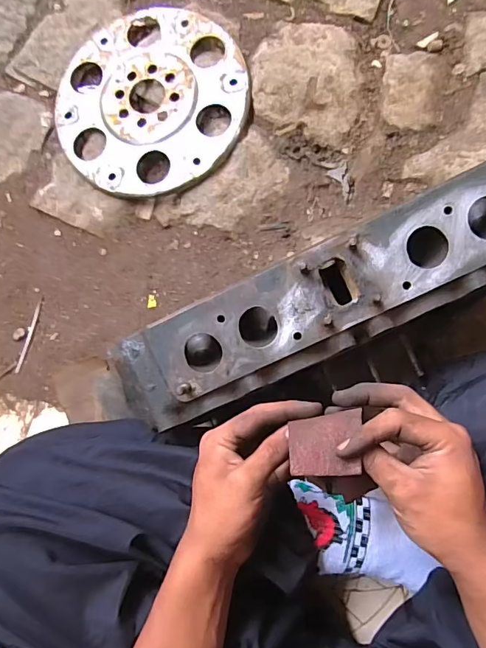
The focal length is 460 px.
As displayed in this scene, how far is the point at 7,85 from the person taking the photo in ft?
2.329

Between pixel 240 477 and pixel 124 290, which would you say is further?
pixel 124 290

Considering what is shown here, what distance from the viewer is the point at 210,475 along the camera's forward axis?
33.9 cm

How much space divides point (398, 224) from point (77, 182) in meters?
0.459

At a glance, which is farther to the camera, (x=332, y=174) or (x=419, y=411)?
(x=332, y=174)

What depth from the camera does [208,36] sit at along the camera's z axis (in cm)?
65.4

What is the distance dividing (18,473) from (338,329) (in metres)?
0.299

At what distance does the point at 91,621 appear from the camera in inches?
13.57

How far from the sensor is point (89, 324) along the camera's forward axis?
62.8cm

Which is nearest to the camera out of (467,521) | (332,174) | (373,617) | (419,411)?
(467,521)

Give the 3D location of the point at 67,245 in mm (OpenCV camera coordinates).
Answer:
(-236, -104, 651)

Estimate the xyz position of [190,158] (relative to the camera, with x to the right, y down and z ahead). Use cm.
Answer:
(-6.6, -21.1, 62.1)

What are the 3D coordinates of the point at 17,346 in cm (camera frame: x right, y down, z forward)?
(-30.6, 3.4, 64.6)

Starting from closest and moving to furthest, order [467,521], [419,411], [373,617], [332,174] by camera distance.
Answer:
[467,521] < [419,411] < [373,617] < [332,174]

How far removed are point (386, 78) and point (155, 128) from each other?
1.004 feet

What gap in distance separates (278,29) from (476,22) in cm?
25.3

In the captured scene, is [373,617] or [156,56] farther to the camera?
[156,56]

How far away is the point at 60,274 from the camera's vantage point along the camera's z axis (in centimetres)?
65.1

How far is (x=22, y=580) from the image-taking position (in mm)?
341

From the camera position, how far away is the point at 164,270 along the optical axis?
62.5cm

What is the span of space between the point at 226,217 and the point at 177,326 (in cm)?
24.2

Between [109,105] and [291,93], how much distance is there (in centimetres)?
24.2

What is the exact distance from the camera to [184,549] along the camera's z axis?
0.331 meters
